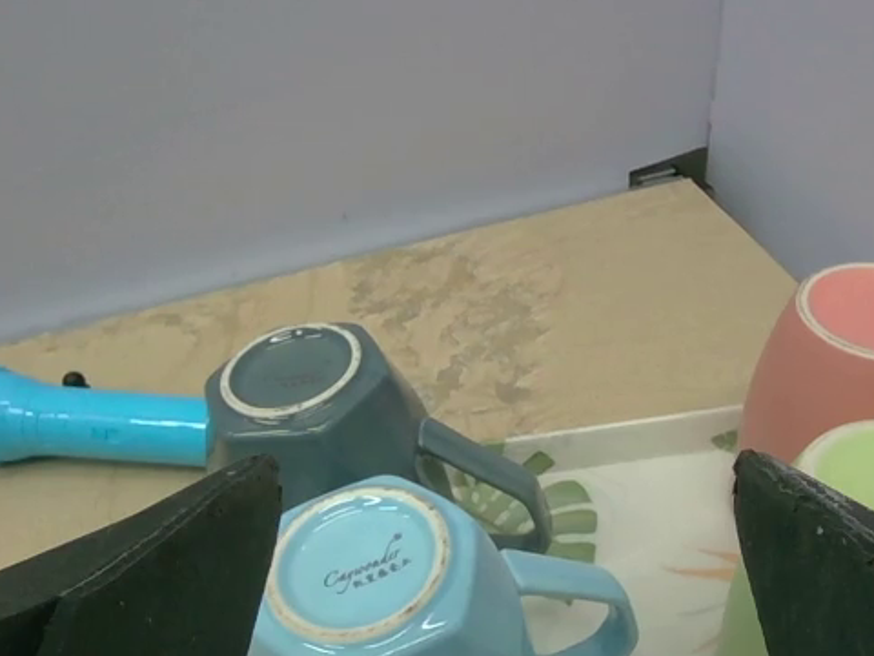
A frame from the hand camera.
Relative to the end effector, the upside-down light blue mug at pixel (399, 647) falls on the left.
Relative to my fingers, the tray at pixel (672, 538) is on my right.
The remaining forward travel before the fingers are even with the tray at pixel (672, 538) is 0.092 m.
